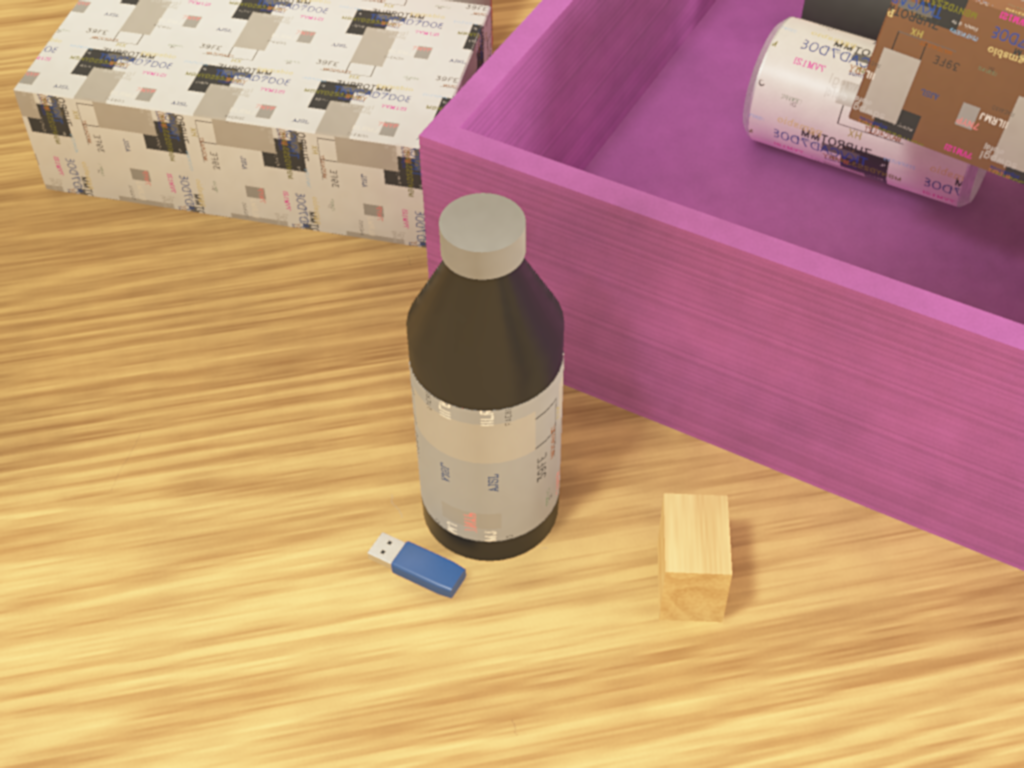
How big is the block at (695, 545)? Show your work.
Actual span ≈ 5.0 cm
Edges: (695, 495), (695, 620)
Apparent span = 620 - 495 = 125 px
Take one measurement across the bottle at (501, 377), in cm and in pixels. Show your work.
Actual span ≈ 5.7 cm
Edges: (410, 375), (562, 379)
Apparent span = √((562 - 410)² + (379 - 375)²) = 152 px
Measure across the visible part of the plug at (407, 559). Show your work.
Actual span ≈ 4.2 cm
Edges: (373, 544), (460, 584)
Apparent span = √((460 - 373)² + (584 - 544)²) = 96 px
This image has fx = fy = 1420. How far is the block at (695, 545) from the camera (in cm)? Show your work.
Distance = focal length × actual span / apparent span = 1420 × 5.0 / 125 = 56.8 cm
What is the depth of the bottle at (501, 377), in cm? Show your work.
Distance = focal length × actual span / apparent span = 1420 × 5.7 / 152 = 53.2 cm
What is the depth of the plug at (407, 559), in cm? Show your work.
Distance = focal length × actual span / apparent span = 1420 × 4.2 / 96 = 62.1 cm
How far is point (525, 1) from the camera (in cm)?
86.4
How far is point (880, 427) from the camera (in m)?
0.577
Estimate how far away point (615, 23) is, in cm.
71.8
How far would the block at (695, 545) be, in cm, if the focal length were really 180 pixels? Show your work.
Distance = focal length × actual span / apparent span = 180 × 5.0 / 125 = 7.2 cm
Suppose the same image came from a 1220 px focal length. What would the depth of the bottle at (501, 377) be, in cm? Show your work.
Distance = focal length × actual span / apparent span = 1220 × 5.7 / 152 = 45.8 cm
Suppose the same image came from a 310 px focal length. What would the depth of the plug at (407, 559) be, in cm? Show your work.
Distance = focal length × actual span / apparent span = 310 × 4.2 / 96 = 13.6 cm
